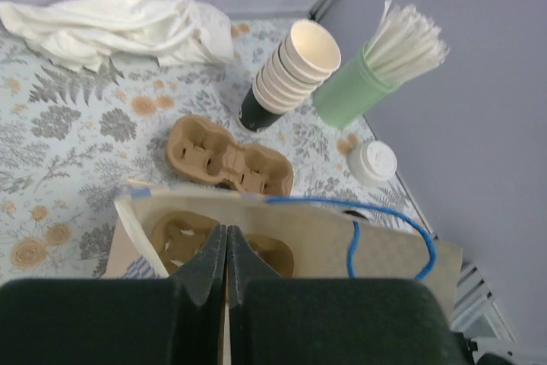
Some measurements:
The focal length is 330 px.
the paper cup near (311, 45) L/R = Right
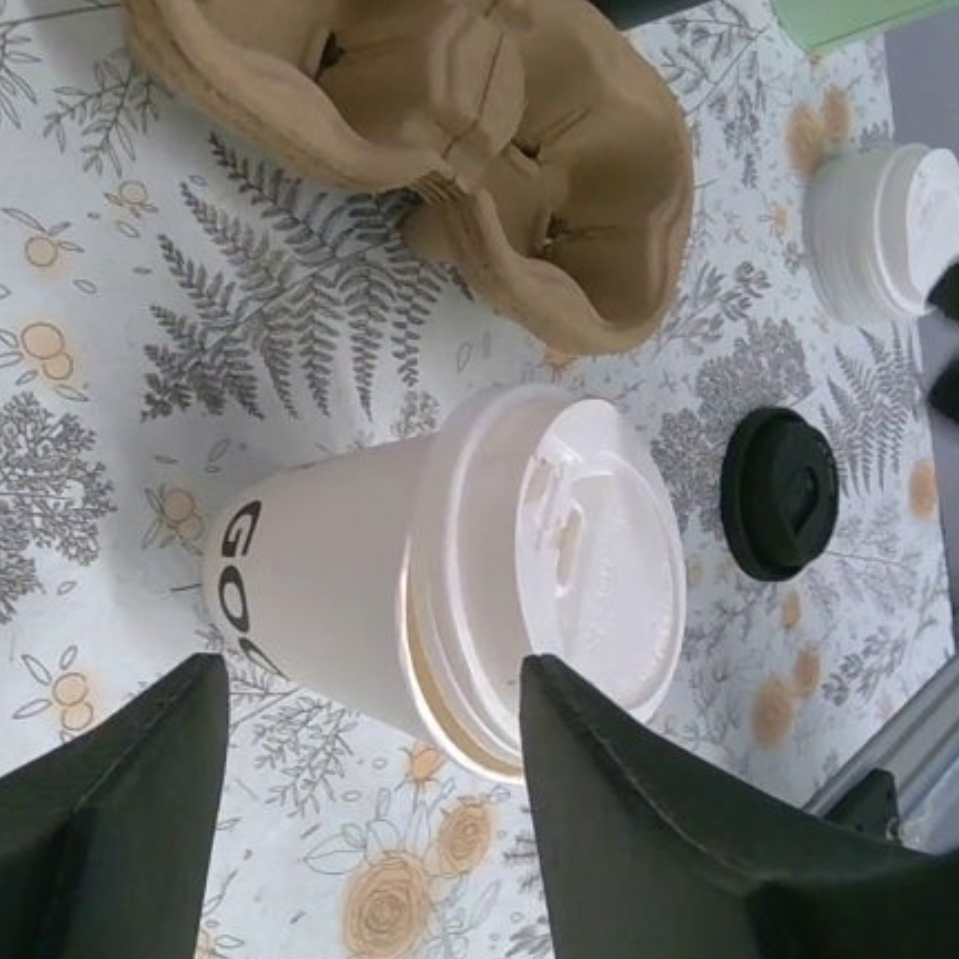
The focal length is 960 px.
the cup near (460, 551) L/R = Right
